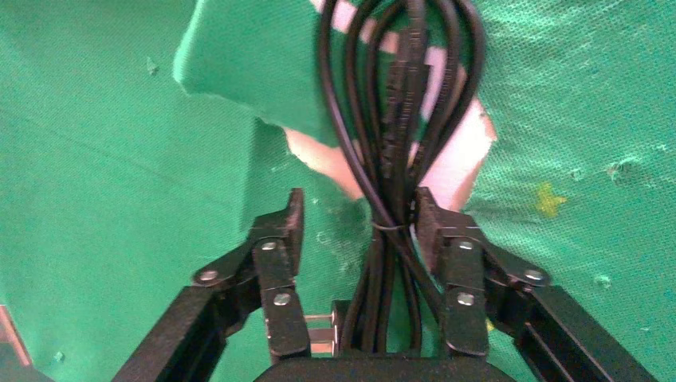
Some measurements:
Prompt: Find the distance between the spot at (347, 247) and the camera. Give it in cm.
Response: 18.8

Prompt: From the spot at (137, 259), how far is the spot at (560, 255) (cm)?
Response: 27.4

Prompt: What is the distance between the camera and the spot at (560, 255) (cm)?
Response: 14.5

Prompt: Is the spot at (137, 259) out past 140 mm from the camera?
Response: yes

